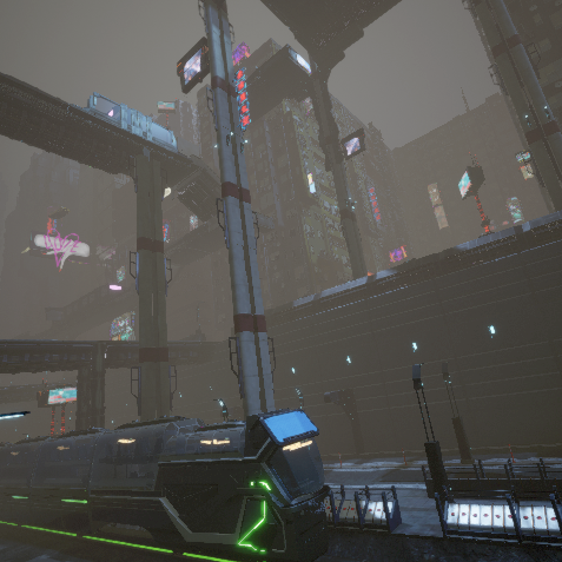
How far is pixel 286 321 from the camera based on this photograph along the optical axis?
1490 inches

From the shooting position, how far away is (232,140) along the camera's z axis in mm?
27489

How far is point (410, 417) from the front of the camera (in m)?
28.2

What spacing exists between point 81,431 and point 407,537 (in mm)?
21171

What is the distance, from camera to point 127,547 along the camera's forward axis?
20.6 m

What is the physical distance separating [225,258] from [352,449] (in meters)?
37.6

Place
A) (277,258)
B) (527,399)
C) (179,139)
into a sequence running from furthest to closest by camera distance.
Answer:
(179,139) → (277,258) → (527,399)

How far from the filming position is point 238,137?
27.6m

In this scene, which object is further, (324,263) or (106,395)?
(106,395)

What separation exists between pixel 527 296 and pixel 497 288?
185 centimetres

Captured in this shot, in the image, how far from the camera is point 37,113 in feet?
101

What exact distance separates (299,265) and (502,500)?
39013 millimetres

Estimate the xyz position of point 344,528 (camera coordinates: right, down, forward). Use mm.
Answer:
(2524, 9620, 14893)

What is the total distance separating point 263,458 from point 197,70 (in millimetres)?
28955

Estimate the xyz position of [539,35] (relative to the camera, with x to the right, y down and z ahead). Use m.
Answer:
(24.86, -23.61, 33.88)

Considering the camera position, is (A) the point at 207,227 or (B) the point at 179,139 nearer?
(A) the point at 207,227

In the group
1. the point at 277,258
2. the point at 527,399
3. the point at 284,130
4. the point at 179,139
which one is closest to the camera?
the point at 527,399

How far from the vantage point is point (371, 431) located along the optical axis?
3013 cm

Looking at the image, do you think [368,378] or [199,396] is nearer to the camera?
[368,378]

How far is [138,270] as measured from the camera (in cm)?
3081

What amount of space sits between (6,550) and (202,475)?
18443 mm

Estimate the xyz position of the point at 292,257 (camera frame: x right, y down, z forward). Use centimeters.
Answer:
(179, -338, 5283)

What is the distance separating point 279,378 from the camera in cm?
3706
